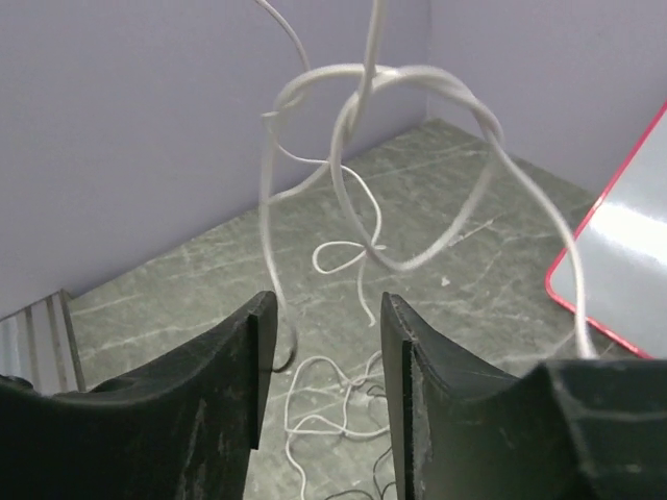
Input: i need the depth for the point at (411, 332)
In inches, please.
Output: 4.1
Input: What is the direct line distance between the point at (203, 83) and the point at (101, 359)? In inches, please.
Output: 15.3
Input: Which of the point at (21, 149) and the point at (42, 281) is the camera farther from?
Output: point at (42, 281)
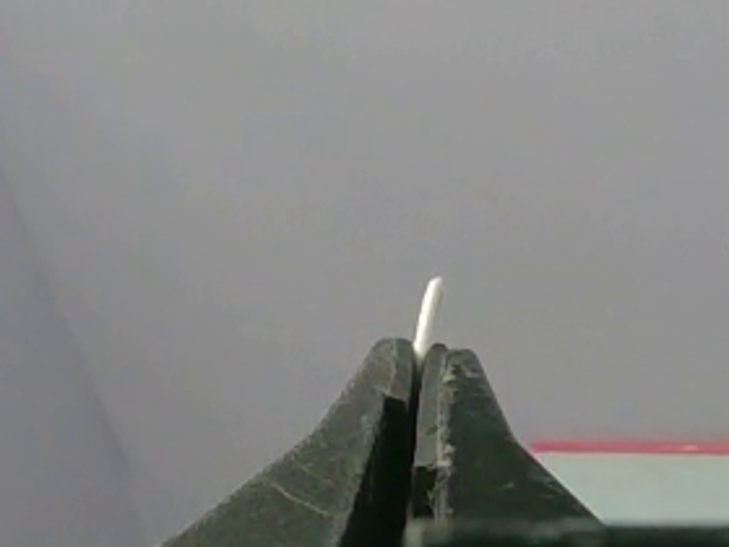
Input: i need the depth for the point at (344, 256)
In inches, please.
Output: 33.5
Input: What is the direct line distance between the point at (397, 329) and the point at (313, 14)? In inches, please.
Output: 9.6
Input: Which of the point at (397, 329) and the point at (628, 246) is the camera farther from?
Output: point at (397, 329)
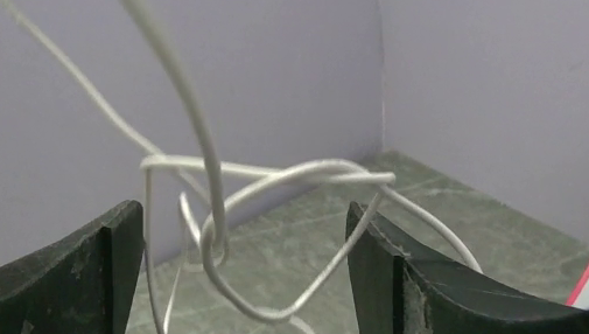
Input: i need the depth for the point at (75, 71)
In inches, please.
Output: 22.4
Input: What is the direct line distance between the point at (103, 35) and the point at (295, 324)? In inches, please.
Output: 15.9
